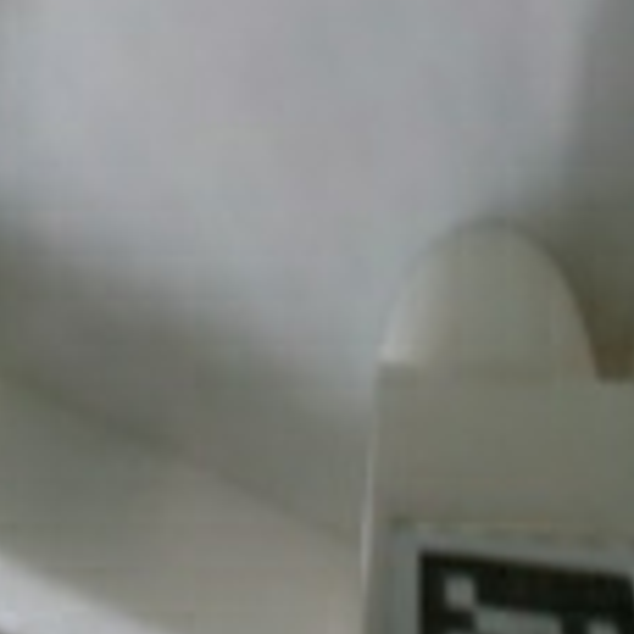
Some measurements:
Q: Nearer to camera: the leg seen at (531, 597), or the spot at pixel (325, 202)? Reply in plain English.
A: It looks like the leg seen at (531, 597) is nearer.
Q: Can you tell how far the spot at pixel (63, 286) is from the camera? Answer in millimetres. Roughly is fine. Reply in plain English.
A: 134 millimetres or so.
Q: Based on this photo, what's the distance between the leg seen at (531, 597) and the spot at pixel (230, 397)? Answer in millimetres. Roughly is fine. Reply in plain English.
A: Close to 61 millimetres.
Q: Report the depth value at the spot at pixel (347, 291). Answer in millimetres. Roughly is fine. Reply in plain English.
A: Somewhere near 131 millimetres.
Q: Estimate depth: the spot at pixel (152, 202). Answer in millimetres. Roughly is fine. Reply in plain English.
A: I'd estimate 129 millimetres.
